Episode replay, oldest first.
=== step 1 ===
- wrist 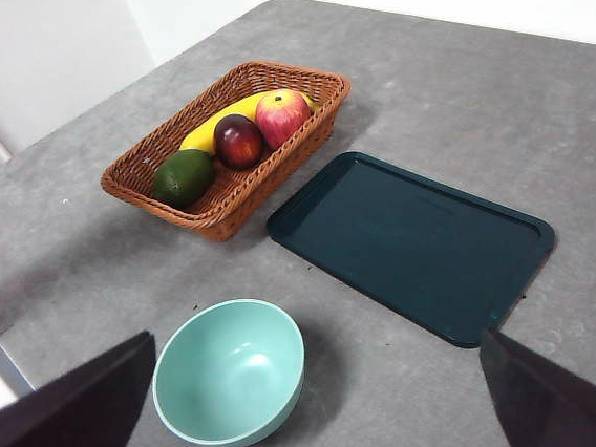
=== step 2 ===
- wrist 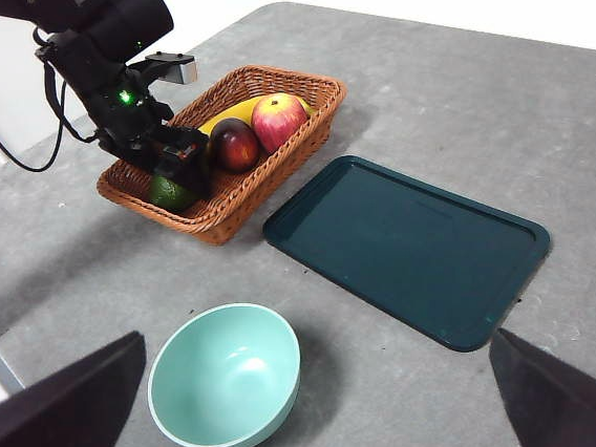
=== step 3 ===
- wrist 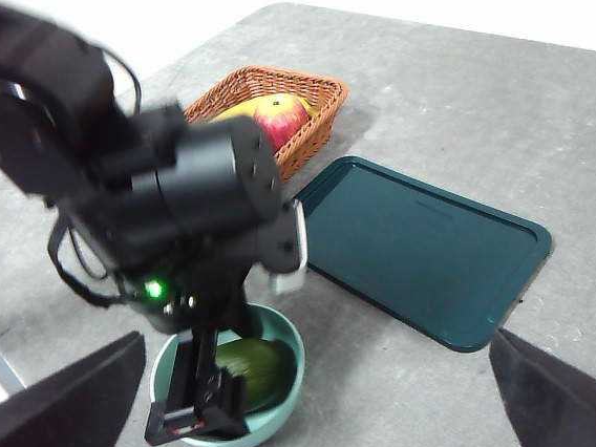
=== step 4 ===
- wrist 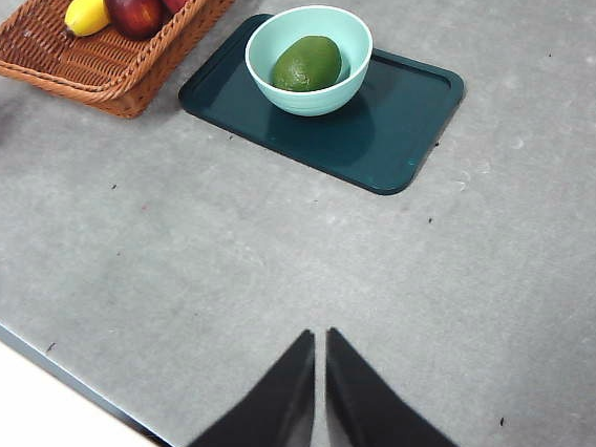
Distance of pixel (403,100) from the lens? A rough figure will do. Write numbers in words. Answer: Forty-eight centimetres.
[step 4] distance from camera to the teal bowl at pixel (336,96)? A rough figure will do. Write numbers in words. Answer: Forty-three centimetres.
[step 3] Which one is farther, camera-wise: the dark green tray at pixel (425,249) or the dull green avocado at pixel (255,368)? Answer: The dark green tray.
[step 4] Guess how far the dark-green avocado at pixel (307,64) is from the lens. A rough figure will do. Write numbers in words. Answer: Forty-five centimetres.
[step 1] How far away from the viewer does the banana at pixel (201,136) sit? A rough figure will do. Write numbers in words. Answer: Sixty-one centimetres.
